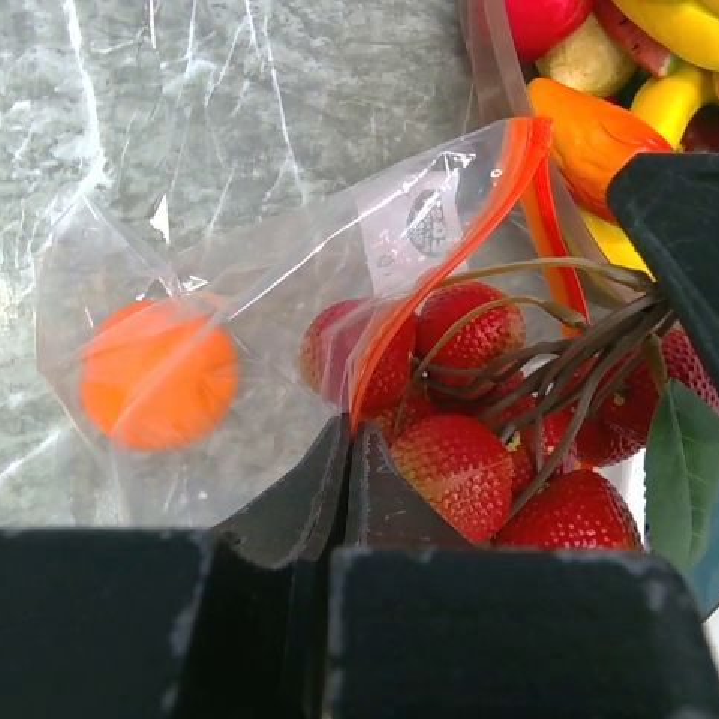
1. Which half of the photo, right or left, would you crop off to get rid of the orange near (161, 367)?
left
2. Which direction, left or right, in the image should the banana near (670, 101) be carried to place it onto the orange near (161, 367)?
left
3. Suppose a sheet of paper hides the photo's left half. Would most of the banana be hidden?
no
